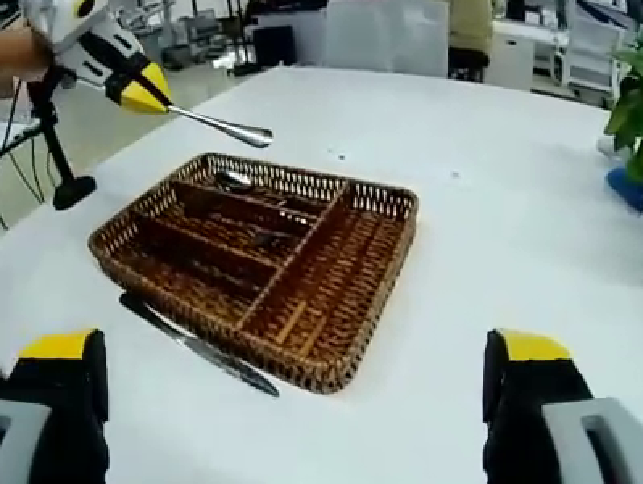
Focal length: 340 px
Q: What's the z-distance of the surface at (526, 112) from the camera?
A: 28.6 inches.
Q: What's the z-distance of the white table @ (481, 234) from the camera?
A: 16.2 inches.
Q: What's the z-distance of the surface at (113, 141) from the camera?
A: 104.8 inches.
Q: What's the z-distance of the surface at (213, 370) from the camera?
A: 11.6 inches.
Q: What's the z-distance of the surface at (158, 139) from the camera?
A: 28.0 inches.
